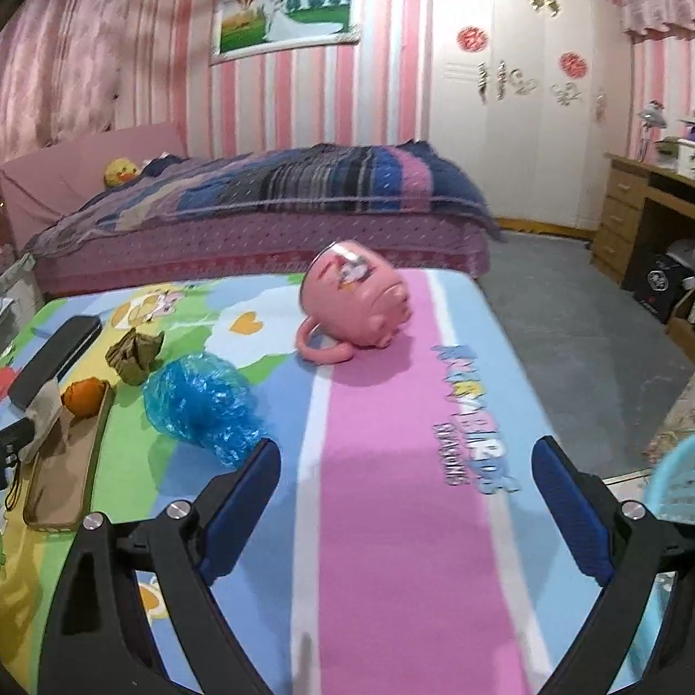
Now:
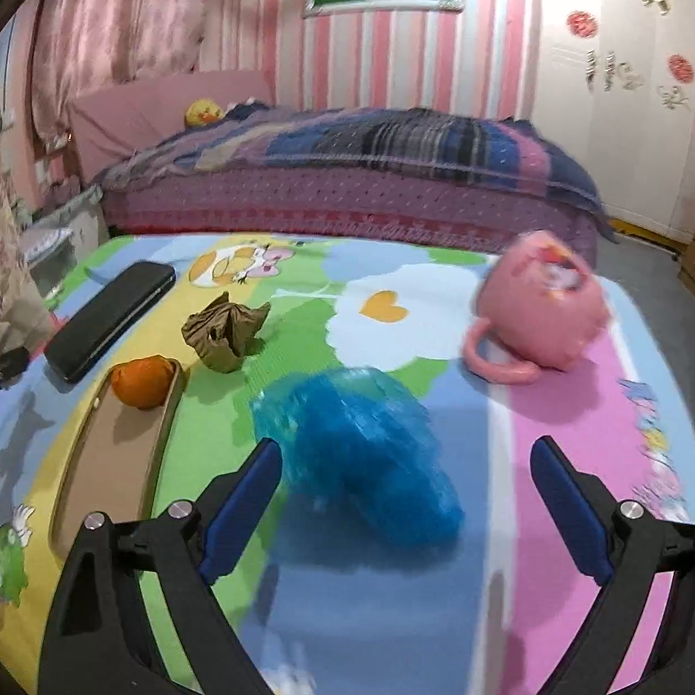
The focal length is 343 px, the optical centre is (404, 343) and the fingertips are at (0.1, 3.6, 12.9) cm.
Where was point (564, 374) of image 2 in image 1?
[381, 350]
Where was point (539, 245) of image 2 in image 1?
[337, 252]
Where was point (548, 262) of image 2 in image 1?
[343, 264]
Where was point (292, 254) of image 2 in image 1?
[185, 295]
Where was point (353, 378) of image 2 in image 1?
[192, 359]
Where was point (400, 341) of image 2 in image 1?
[256, 346]
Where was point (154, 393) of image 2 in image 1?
[93, 404]
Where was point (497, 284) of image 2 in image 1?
[308, 288]
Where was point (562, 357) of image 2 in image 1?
[368, 334]
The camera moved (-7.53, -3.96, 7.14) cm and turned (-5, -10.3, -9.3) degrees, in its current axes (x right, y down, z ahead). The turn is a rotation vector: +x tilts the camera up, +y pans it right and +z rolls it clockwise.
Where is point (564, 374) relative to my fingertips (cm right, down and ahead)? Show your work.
Same point in image 1: (381, 350)
Lens distortion: too large to triangulate
Estimated depth ≈ 21.4 cm
Right of the camera ≈ 10.9 cm
Down from the camera ≈ 2.2 cm
Offset = (right, down, depth) − fingertips = (10.9, 2.2, 21.4) − (0.1, 3.6, 12.9) = (10.8, -1.4, 8.5) cm
If I closed now, would that point be between the fingertips? no
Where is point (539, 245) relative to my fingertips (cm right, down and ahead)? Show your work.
Same point in image 1: (337, 252)
Lens distortion: too large to triangulate
Estimated depth ≈ 19.2 cm
Right of the camera ≈ 8.3 cm
Down from the camera ≈ -6.0 cm
Offset = (right, down, depth) − fingertips = (8.3, -6.0, 19.2) − (0.1, 3.6, 12.9) = (8.2, -9.6, 6.3) cm
If I closed now, would that point be between the fingertips? no
